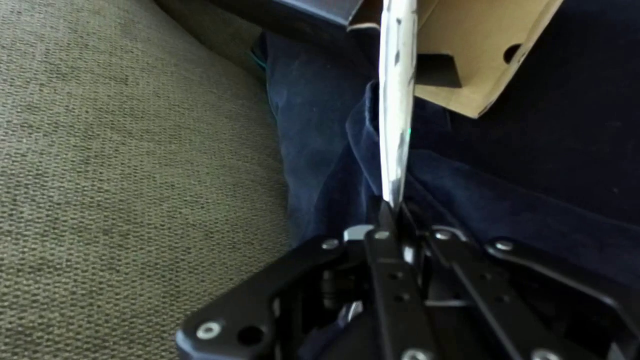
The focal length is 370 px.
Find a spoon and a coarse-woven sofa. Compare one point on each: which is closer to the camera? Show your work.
Spoon: at (397, 95), depth ≈ 15.0 cm
Coarse-woven sofa: at (140, 175), depth ≈ 23.4 cm
Compare the depths: 15.0 < 23.4
Closer to the camera: spoon
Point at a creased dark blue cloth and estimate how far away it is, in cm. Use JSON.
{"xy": [320, 125], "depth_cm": 26.8}
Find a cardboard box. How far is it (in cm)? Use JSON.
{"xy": [495, 30], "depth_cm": 21.5}
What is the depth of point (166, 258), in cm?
21.2
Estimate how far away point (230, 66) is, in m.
0.38
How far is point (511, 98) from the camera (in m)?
0.21
